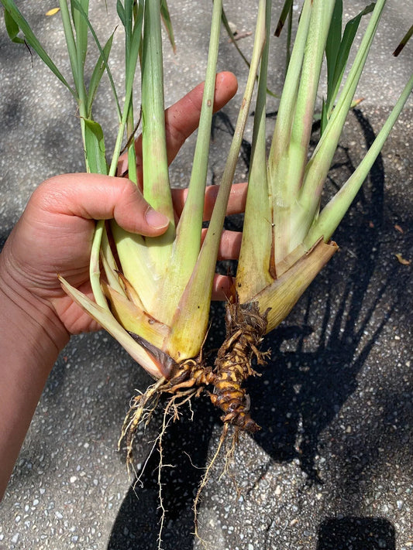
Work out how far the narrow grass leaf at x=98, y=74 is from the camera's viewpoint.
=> 33.6 centimeters.
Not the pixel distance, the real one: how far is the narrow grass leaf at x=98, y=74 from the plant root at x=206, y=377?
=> 15.7 centimeters.
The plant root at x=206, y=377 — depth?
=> 32.6 centimeters.
